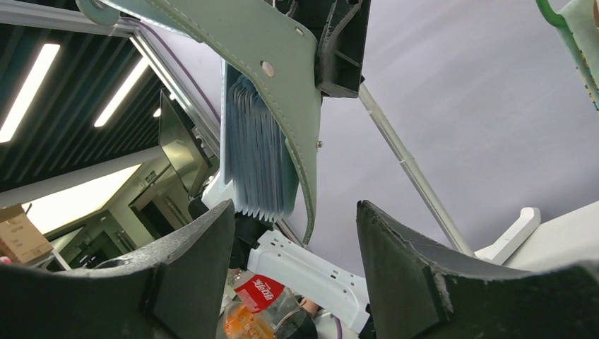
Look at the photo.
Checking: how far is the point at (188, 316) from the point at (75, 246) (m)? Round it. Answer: ~5.7 m
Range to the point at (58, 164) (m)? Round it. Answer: ~3.6 m
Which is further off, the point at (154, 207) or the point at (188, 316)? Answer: the point at (154, 207)
